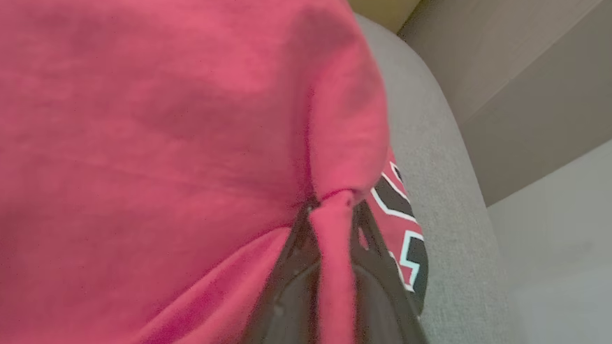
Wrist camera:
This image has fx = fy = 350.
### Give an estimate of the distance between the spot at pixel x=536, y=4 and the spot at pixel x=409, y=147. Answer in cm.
Looks like 19.5 cm.

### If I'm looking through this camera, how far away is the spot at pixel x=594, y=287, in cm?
About 43.1 cm from the camera.

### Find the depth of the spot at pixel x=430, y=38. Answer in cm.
44.1 cm or so.

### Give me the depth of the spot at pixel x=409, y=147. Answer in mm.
Around 283 mm.

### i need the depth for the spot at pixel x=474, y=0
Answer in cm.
Estimated at 38.1 cm.

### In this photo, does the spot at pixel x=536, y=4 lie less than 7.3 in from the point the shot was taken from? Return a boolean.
False

